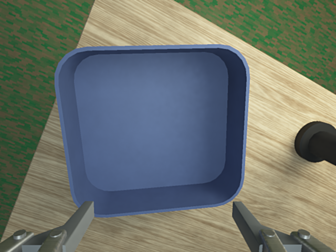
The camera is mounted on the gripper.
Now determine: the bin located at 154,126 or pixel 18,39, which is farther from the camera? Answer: pixel 18,39
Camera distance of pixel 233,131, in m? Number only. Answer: 0.423
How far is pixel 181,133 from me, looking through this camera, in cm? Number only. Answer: 45.1
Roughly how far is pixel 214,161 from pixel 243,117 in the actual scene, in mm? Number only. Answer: 136
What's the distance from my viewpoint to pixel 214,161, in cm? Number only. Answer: 47.5
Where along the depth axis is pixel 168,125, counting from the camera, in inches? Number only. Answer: 17.5
